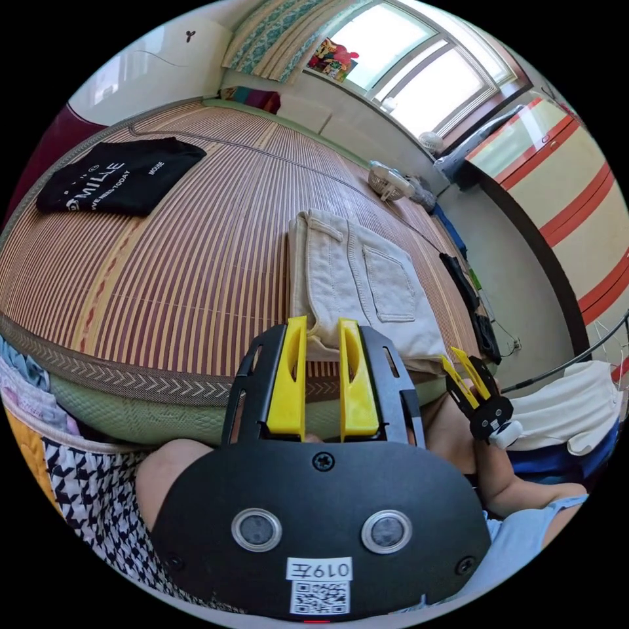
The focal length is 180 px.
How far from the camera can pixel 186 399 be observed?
0.20m

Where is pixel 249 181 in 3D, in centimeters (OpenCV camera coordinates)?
(-20.6, -41.1, 44.0)

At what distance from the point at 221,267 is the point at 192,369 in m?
0.18

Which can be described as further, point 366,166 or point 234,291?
point 366,166

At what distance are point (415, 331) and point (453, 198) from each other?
2.82 meters

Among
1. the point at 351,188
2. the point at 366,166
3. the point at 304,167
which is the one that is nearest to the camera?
the point at 304,167

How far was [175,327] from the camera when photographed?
22.0cm

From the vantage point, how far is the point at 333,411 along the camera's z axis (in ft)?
1.03

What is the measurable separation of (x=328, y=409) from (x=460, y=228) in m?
2.73

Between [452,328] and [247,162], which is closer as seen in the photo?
[247,162]

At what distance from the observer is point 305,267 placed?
0.31 metres

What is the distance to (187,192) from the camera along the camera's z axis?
314 mm

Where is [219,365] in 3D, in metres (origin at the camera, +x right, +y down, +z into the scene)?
(-0.142, 0.068, 0.239)

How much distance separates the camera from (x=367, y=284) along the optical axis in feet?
1.27

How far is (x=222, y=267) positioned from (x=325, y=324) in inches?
8.22

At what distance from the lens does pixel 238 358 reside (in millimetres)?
259

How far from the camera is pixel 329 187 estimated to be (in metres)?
0.67

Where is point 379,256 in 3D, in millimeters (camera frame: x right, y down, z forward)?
(155, -159, 444)

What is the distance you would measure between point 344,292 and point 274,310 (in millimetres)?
131

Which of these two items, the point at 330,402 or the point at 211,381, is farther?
the point at 330,402

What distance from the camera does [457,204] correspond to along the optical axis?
72.16 inches

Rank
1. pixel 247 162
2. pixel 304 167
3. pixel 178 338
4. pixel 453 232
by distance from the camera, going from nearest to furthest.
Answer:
pixel 178 338
pixel 247 162
pixel 304 167
pixel 453 232

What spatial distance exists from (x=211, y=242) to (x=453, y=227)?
2.53 metres
